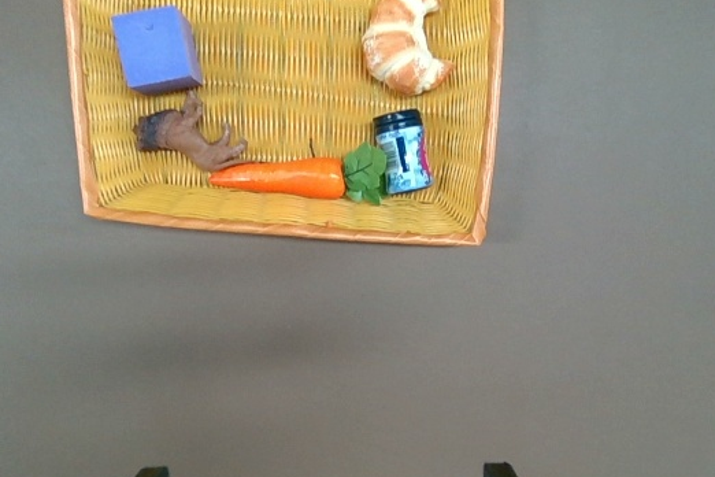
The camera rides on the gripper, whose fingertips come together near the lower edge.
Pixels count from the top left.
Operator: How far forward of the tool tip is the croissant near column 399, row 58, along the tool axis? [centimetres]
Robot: about 36.8 cm
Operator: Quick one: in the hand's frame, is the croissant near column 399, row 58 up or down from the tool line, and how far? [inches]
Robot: 9.0 in up
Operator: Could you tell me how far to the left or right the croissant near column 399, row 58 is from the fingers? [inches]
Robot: 1.9 in to the right
